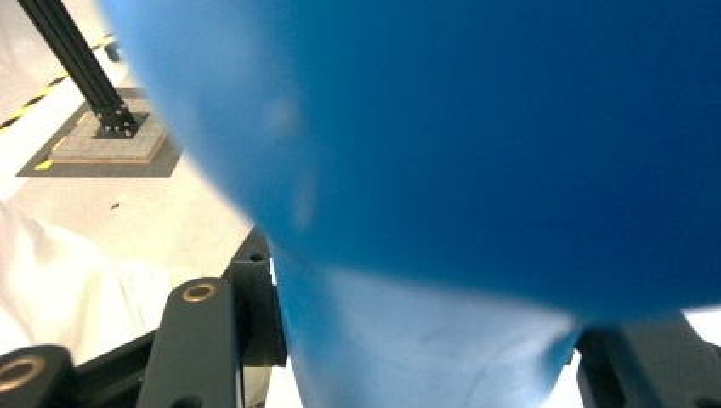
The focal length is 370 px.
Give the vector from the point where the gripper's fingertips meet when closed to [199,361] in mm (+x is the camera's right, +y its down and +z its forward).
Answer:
(-33, 18, -56)

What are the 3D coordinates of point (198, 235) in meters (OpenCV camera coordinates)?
(-0.587, 0.116, 1.341)

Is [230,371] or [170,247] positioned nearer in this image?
[230,371]

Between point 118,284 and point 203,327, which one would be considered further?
point 118,284

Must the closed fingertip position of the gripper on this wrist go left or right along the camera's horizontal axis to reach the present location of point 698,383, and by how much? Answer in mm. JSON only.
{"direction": "right", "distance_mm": 38}

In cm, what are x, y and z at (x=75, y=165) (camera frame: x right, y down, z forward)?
(-128.2, -17.1, 165.7)

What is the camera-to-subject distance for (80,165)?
1655mm

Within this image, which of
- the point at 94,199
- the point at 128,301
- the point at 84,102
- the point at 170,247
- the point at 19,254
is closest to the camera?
the point at 19,254

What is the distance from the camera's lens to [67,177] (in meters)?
1.61

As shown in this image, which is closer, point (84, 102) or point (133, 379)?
point (133, 379)

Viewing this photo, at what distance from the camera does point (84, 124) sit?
73.76 inches

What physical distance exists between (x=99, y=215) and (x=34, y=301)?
133.5cm

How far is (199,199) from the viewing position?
1.46 m

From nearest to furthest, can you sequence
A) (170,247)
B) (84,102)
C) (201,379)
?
(201,379)
(170,247)
(84,102)

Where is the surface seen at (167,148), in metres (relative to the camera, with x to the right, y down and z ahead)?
(-0.886, -0.253, 1.699)

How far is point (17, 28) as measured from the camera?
8.971 feet

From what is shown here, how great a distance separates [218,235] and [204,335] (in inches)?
53.65

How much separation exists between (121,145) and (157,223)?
2.015 ft

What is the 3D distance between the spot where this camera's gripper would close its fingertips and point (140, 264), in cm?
46.3

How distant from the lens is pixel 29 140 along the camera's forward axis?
5.932ft

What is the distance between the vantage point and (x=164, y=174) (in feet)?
5.19

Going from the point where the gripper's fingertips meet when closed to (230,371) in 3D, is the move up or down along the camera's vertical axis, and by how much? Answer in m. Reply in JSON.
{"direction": "down", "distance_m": 0.018}

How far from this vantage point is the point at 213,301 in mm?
72

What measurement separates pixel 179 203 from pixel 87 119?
929mm

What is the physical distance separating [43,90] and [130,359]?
9.148ft

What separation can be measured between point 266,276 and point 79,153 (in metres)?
2.10

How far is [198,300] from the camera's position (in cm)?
7.3
